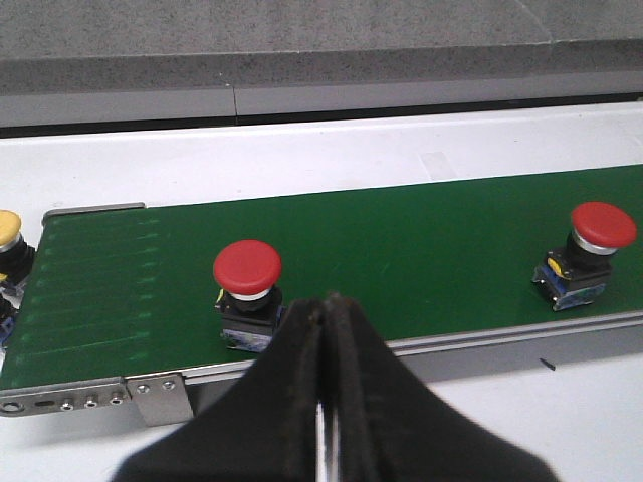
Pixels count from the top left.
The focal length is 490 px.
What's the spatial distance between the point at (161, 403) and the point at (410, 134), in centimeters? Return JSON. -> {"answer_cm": 41.4}
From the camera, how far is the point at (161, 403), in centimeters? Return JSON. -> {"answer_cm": 32.7}
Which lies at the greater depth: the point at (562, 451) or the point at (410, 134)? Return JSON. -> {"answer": "point at (410, 134)"}
